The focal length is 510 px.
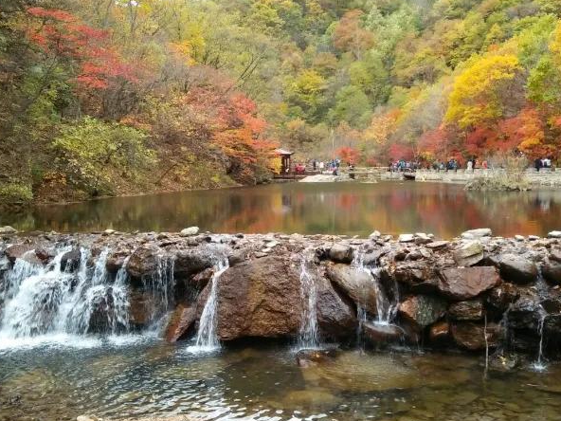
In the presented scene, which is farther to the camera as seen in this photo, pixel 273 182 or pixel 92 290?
pixel 273 182

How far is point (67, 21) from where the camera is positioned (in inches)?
803

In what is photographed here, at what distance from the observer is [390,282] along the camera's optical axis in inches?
298

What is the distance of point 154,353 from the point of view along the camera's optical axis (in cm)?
722

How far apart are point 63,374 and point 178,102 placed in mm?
27865

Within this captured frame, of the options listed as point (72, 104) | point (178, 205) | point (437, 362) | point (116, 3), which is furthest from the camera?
point (116, 3)

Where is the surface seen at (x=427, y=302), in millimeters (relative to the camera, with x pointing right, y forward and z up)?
(2091, 7219, -1311)

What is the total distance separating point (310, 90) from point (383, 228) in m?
67.7

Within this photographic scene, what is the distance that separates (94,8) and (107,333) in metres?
24.0

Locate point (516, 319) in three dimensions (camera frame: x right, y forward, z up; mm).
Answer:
(3226, 6905, -1480)

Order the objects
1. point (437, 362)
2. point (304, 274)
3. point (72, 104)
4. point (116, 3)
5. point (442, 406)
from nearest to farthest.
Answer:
1. point (442, 406)
2. point (437, 362)
3. point (304, 274)
4. point (72, 104)
5. point (116, 3)

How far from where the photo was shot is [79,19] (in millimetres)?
22314

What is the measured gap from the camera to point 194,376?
20.6ft

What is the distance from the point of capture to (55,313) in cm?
852

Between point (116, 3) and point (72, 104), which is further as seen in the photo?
point (116, 3)

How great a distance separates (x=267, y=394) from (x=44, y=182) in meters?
19.2

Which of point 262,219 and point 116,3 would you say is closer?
point 262,219

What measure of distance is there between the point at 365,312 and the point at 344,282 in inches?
21.3

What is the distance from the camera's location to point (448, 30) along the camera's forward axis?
230ft

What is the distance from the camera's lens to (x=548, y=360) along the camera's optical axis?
660 centimetres

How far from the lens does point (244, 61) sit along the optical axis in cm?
4378

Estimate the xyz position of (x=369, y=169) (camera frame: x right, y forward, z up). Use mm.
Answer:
(9088, 52388, 4217)

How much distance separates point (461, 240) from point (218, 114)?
29364mm
